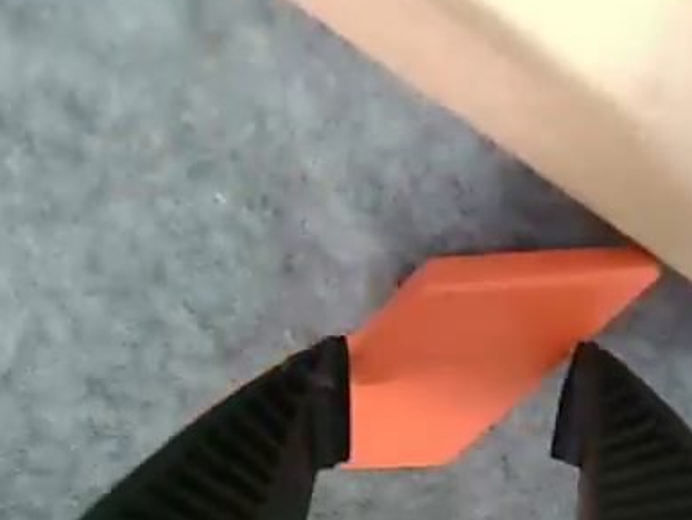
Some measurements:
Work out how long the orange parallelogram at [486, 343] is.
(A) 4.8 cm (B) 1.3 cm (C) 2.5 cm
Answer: A
